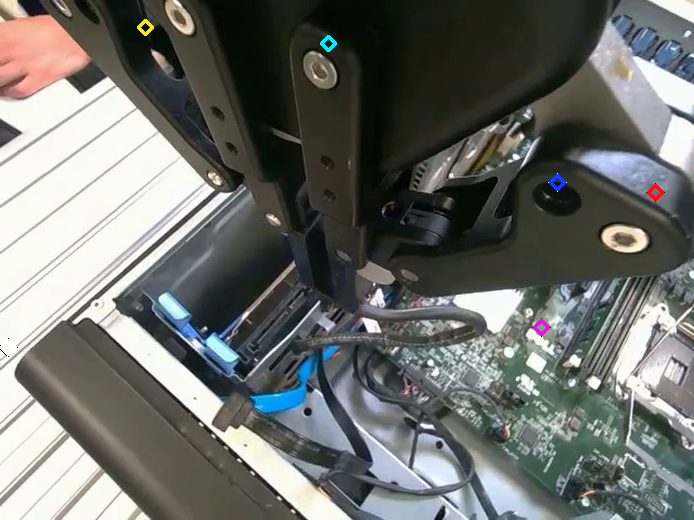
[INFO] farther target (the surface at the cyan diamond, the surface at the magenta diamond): surface at the magenta diamond
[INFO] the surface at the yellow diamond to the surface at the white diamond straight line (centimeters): 34.9
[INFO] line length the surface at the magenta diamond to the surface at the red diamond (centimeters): 33.1
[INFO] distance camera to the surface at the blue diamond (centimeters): 7.0
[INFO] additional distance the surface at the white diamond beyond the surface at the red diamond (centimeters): 26.9
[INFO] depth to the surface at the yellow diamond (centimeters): 9.0
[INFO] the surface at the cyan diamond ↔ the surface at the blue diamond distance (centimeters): 4.2
